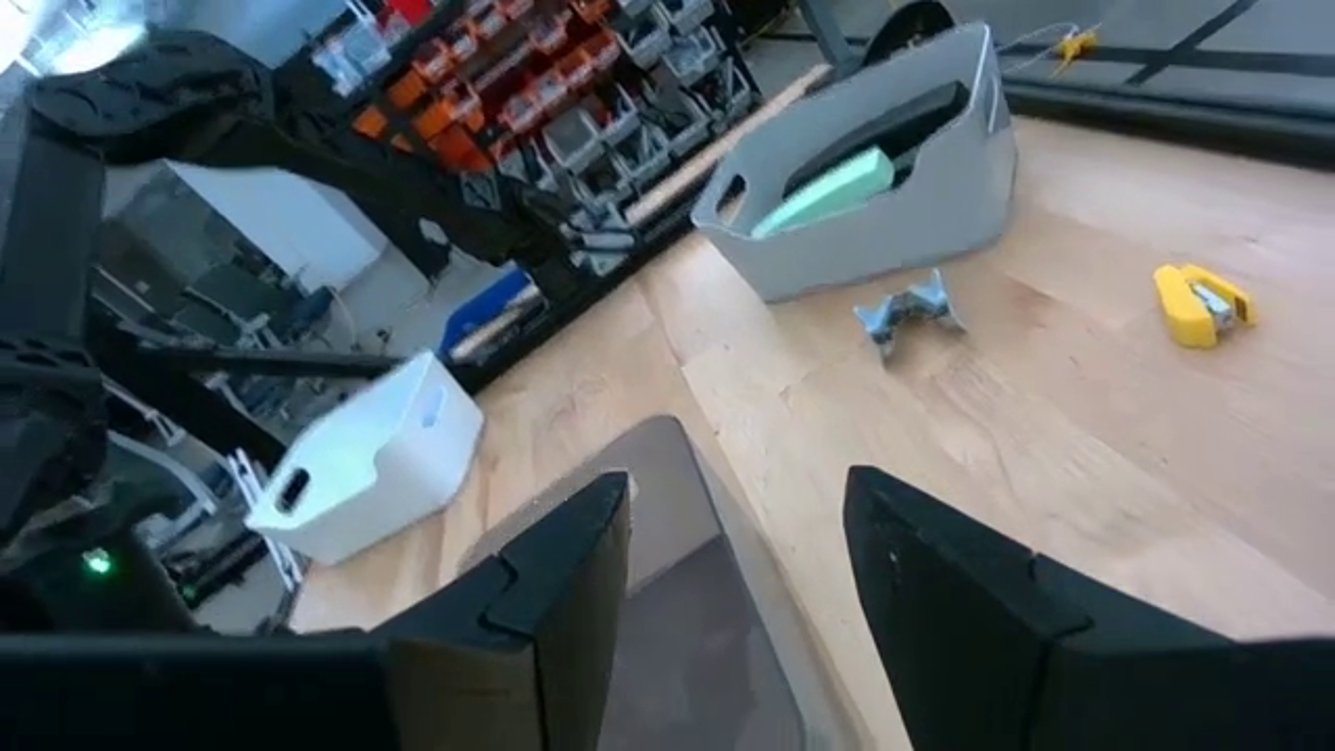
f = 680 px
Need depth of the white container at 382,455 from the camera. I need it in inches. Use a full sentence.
The white container at 382,455 sits 21.3 inches from the camera.
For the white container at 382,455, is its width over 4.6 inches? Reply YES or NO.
YES.
